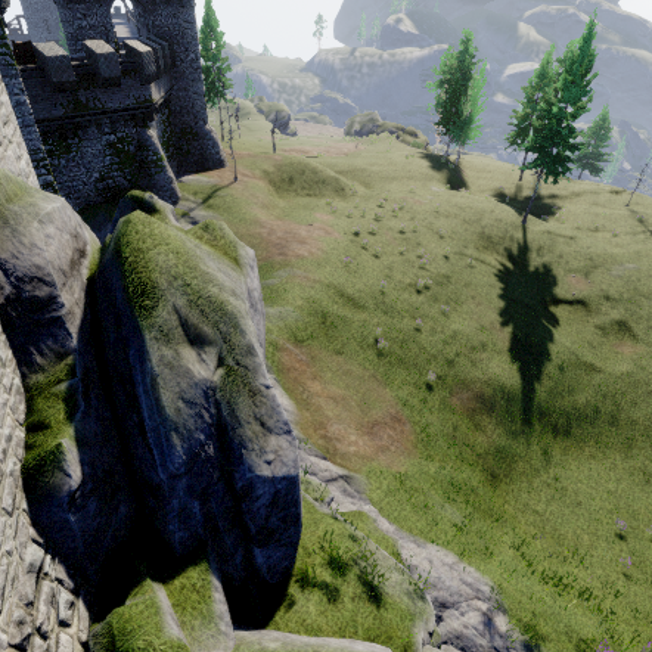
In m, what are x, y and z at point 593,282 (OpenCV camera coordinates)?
(21.36, -3.25, 38.23)

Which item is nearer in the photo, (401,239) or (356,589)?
(356,589)

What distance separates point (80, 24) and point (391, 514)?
4212cm

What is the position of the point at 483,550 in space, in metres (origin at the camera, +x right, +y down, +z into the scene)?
(6.17, 8.87, 17.59)

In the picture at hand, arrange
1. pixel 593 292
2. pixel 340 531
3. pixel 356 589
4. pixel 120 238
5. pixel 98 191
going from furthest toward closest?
1. pixel 593 292
2. pixel 98 191
3. pixel 340 531
4. pixel 356 589
5. pixel 120 238

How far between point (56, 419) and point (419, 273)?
99.7 feet

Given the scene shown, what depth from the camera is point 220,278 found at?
997cm

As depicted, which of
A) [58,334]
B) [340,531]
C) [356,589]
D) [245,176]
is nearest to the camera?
[58,334]

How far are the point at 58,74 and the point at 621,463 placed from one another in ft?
128

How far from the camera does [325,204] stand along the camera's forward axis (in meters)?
42.8

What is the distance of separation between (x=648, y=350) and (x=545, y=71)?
115 feet

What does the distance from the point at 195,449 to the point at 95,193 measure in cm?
3140

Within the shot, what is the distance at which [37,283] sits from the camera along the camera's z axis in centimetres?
804

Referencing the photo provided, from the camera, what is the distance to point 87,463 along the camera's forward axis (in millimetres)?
7489

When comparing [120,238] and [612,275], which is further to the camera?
[612,275]

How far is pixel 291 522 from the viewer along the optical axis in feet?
31.5

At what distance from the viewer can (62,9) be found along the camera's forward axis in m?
37.7

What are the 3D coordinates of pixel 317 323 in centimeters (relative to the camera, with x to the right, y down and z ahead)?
(-44, 2, 2579)

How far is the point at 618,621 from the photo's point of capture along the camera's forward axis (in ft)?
54.4

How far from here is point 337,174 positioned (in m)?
49.0

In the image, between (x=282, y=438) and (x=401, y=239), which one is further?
(x=401, y=239)

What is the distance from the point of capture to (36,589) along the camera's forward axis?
602cm

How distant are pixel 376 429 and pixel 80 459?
15836 millimetres
